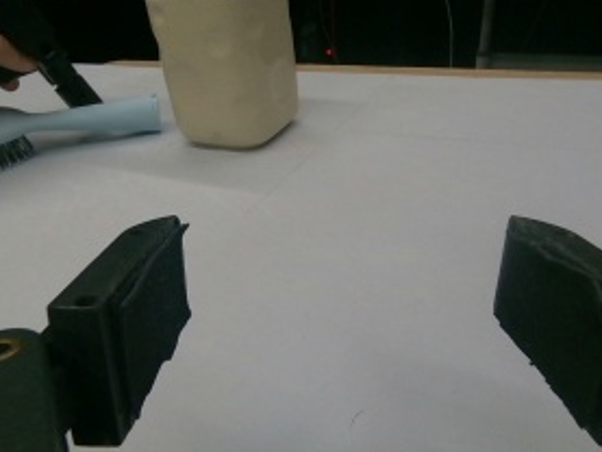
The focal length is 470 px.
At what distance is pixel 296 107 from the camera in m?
0.379

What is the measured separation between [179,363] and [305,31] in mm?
1995

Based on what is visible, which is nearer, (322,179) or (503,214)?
(503,214)

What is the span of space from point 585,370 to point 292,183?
24.0cm

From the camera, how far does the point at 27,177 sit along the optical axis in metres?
0.357

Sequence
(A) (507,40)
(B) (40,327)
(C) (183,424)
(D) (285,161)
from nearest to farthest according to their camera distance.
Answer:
1. (C) (183,424)
2. (B) (40,327)
3. (D) (285,161)
4. (A) (507,40)

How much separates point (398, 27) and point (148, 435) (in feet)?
5.859

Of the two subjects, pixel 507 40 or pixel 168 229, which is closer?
pixel 168 229

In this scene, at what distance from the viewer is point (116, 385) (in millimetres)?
69

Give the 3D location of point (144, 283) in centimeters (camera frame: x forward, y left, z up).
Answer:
(7.6, 2.5, -0.9)

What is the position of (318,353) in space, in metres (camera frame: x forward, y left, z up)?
(0.183, -0.007, -0.049)

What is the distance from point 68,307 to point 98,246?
0.707ft

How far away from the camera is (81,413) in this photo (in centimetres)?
6.9

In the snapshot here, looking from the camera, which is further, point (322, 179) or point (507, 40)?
point (507, 40)

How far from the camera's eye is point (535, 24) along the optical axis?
5.045ft

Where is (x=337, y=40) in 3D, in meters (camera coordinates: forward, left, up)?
(1.881, -0.147, 0.736)

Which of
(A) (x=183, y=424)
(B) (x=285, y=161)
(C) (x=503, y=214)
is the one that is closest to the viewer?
(A) (x=183, y=424)

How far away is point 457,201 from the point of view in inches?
10.46

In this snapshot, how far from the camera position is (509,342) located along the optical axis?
0.177 metres

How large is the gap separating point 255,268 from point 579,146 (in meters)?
0.229

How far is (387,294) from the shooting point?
0.206 metres

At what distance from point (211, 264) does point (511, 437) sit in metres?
0.153

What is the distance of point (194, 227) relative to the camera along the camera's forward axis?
0.271 metres
